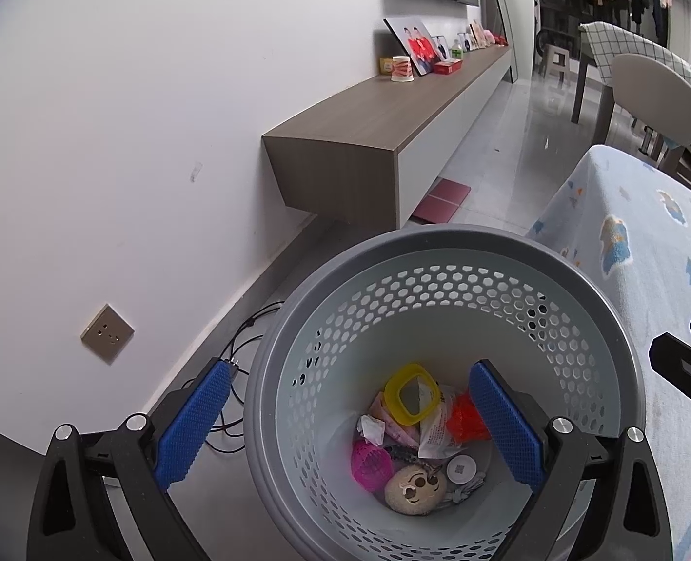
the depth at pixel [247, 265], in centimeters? around 71 cm
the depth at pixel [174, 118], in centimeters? around 41 cm
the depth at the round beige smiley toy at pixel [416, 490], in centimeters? around 27 cm
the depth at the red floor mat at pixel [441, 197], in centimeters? around 96 cm
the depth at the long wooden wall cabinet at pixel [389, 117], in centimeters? around 57 cm
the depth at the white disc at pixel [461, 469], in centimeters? around 31 cm
